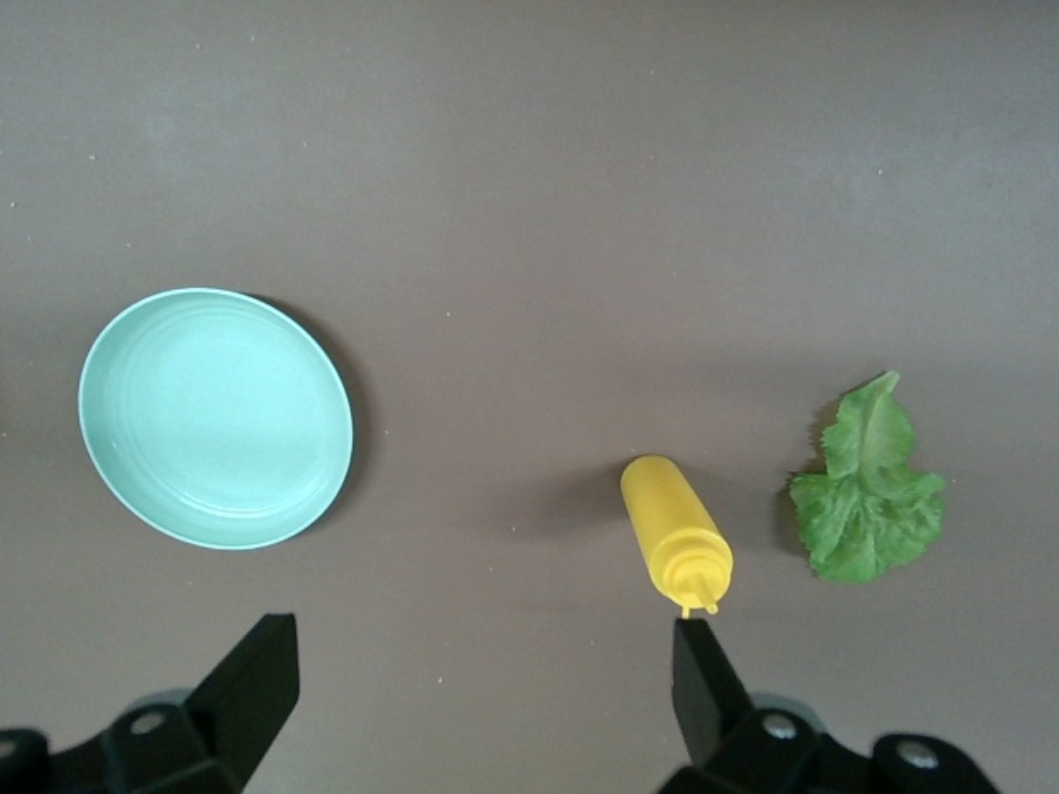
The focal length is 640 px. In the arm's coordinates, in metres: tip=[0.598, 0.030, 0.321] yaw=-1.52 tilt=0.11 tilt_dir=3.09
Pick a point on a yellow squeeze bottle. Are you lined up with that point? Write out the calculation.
Yellow squeeze bottle: pixel (685, 550)
Where the gripper would land: (519, 383)
Offset right in the image ≈ 0.094 m
Offset up in the image ≈ -0.066 m
Image right, in the arm's axes = (cos(yaw), sin(yaw)) = (cos(-1.52), sin(-1.52)) = (0.051, -0.999)
Image up, in the arm's axes = (-sin(yaw), cos(yaw)) = (0.999, 0.051)
Move = offset right * image right + offset up * image up = 0.094 * (0.051, -0.999) + (-0.066) * (0.999, 0.051) = (-0.061, -0.097) m
Goal = tip + move = (0.598, 0.030) + (-0.061, -0.097) = (0.537, -0.067) m
Length of the move = sqrt((-0.061)^2 + (-0.097)^2) = 0.115 m
Lined up (within 0.02 m)? 0.115 >= 0.02, so no
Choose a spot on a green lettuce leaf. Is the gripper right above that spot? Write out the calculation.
Green lettuce leaf: pixel (869, 513)
Where the gripper would land: (519, 383)
Offset right in the image ≈ 0.269 m
Offset up in the image ≈ -0.104 m
Image right, in the arm's axes = (cos(yaw), sin(yaw)) = (cos(-1.52), sin(-1.52)) = (0.051, -0.999)
Image up, in the arm's axes = (-sin(yaw), cos(yaw)) = (0.999, 0.051)
Move = offset right * image right + offset up * image up = 0.269 * (0.051, -0.999) + (-0.104) * (0.999, 0.051) = (-0.090, -0.274) m
Goal = tip + move = (0.598, 0.030) + (-0.090, -0.274) = (0.508, -0.244) m
Length of the move = sqrt((-0.090)^2 + (-0.274)^2) = 0.288 m
Lined up (within 0.02 m)? 0.288 >= 0.02, so no
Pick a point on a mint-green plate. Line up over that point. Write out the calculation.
Mint-green plate: pixel (215, 406)
Where the gripper would land: (519, 383)
Offset right in the image ≈ -0.228 m
Offset up in the image ≈ -0.014 m
Image right, in the arm's axes = (cos(yaw), sin(yaw)) = (cos(-1.52), sin(-1.52)) = (0.051, -0.999)
Image up, in the arm's axes = (-sin(yaw), cos(yaw)) = (0.999, 0.051)
Move = offset right * image right + offset up * image up = -0.228 * (0.051, -0.999) + (-0.014) * (0.999, 0.051) = (-0.026, 0.227) m
Goal = tip + move = (0.598, 0.030) + (-0.026, 0.227) = (0.572, 0.257) m
Length of the move = sqrt((-0.026)^2 + 0.227^2) = 0.228 m
Already lined up (within 0.02 m)? 0.228 >= 0.02, so no
